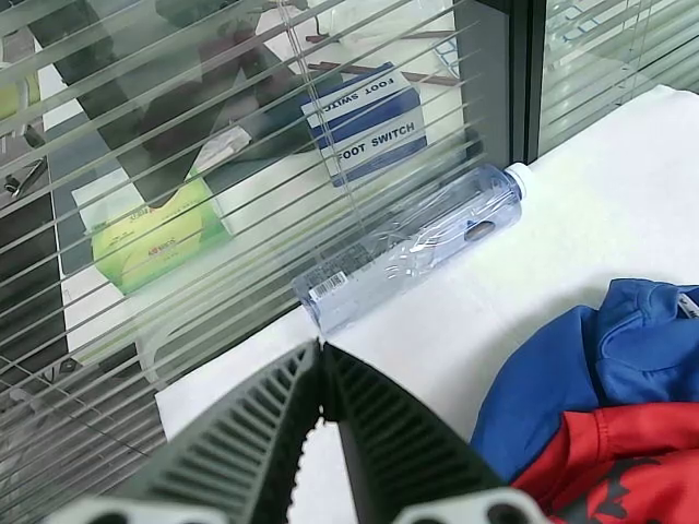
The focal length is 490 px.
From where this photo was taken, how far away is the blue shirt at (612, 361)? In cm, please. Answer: 29.7
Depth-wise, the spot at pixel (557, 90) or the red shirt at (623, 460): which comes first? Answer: red shirt at (623, 460)
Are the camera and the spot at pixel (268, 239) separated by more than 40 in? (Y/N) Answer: N
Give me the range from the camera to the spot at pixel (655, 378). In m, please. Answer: 0.298
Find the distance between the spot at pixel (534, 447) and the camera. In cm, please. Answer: 28.4
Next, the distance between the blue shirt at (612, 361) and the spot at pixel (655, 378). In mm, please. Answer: 29
